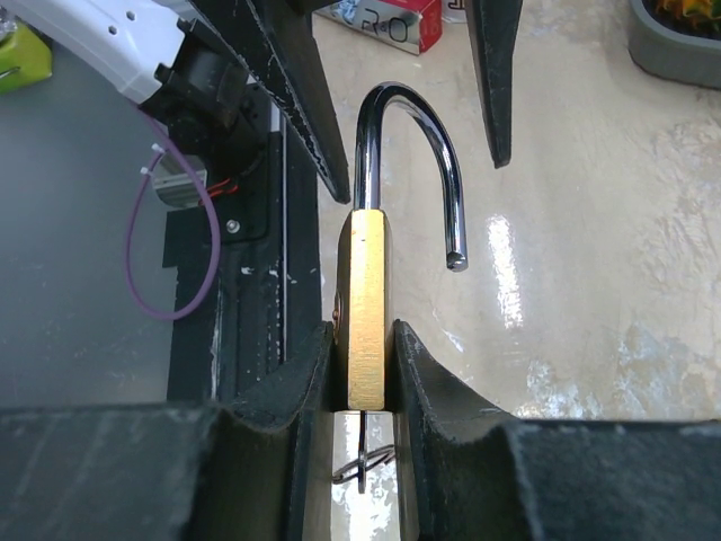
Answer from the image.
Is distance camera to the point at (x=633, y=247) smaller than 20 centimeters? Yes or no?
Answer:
No
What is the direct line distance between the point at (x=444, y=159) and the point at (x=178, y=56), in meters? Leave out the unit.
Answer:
0.28
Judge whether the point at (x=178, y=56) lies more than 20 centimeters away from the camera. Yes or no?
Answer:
Yes
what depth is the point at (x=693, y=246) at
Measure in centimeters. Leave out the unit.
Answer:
37
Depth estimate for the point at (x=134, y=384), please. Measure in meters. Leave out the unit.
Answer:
0.42
